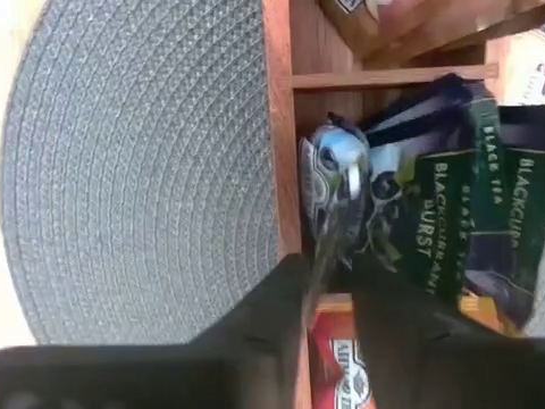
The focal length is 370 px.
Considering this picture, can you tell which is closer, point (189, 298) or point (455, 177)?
point (455, 177)

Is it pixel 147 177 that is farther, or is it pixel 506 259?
pixel 147 177

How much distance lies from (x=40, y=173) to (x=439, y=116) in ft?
0.555

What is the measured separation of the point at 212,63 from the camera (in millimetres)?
159

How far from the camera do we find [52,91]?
163 mm

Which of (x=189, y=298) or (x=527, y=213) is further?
(x=189, y=298)

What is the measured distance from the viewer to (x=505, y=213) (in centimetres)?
11.1

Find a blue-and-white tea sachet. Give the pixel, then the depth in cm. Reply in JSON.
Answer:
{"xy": [334, 170], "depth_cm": 10.9}

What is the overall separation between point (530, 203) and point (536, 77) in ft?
0.288

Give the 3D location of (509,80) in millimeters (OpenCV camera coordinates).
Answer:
(105, -55, 157)

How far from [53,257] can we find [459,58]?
19.3 centimetres

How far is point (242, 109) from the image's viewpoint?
165 millimetres

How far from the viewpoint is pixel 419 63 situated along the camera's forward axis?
130 mm

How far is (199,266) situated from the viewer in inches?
7.17

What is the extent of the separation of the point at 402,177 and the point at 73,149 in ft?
0.466

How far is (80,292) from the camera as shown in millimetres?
185

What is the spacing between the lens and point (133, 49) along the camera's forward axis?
0.159m

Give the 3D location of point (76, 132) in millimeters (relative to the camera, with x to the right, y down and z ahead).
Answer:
(-86, -32, 167)
